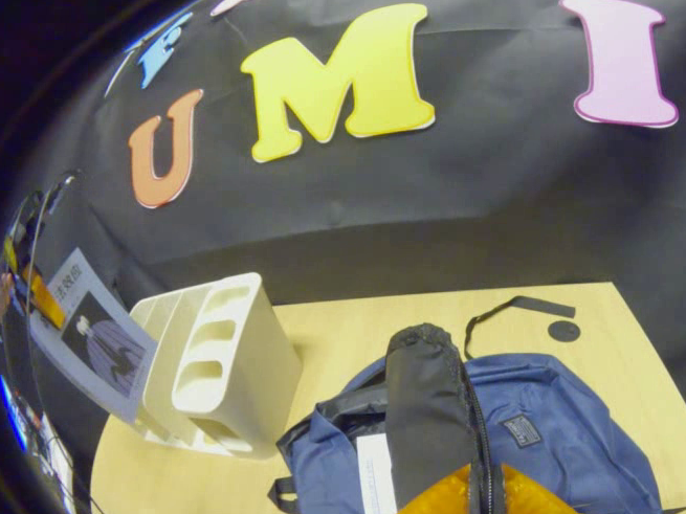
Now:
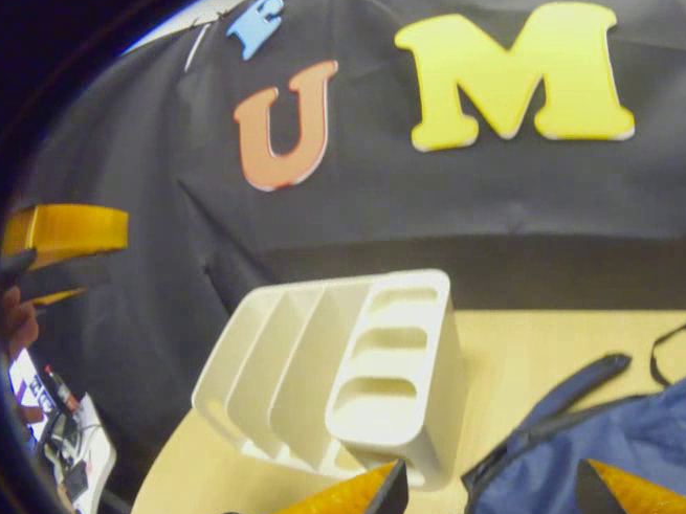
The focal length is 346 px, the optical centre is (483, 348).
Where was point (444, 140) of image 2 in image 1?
[275, 152]
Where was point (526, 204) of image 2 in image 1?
[342, 201]
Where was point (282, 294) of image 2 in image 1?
[156, 301]
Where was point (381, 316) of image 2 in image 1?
[214, 313]
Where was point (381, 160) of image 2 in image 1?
[232, 174]
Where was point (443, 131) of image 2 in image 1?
[274, 144]
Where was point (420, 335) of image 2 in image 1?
[232, 326]
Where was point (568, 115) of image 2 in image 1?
[372, 115]
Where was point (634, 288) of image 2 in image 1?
[456, 268]
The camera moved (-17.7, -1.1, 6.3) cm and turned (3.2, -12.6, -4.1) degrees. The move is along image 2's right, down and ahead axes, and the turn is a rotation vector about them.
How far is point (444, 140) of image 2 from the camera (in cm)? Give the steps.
In image 1: (275, 152)
Lens distortion: too large to triangulate
Depth by eye ~ 48.0 cm
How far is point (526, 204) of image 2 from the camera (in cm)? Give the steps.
In image 1: (342, 201)
Lens distortion: too large to triangulate
Depth by eye ~ 51.8 cm
